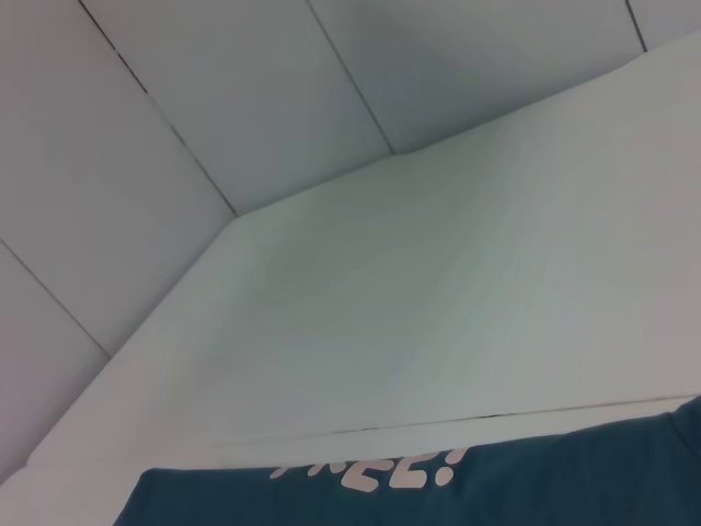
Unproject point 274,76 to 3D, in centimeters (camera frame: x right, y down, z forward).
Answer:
(-13.2, -30.1, 105.8)

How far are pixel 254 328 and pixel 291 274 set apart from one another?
10.8 cm

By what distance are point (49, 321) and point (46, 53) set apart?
426 mm

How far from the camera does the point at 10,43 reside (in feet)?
3.342

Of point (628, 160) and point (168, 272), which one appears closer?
point (628, 160)

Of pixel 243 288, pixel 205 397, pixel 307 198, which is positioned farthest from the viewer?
pixel 307 198

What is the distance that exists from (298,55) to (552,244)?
57.2 cm

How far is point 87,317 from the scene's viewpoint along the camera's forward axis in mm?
1048

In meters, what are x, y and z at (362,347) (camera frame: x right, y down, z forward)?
(0.005, 0.081, 0.650)

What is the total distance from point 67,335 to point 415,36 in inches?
26.69

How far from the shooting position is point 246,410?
0.676 metres

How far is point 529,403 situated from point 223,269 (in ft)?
2.352

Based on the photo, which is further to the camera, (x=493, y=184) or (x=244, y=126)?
(x=244, y=126)

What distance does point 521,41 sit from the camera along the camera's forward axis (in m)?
0.873

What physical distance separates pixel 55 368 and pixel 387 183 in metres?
0.564

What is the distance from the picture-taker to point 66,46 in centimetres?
109.1

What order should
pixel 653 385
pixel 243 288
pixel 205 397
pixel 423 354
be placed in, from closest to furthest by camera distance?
pixel 653 385, pixel 423 354, pixel 205 397, pixel 243 288

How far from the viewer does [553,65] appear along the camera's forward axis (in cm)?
87.7

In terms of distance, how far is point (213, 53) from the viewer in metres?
1.077

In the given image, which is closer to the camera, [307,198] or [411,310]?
[411,310]

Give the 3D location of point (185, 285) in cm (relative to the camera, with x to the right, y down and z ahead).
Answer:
(-29.3, 3.3, 113.7)

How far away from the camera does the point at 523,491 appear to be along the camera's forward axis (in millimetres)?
408

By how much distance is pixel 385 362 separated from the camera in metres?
0.608
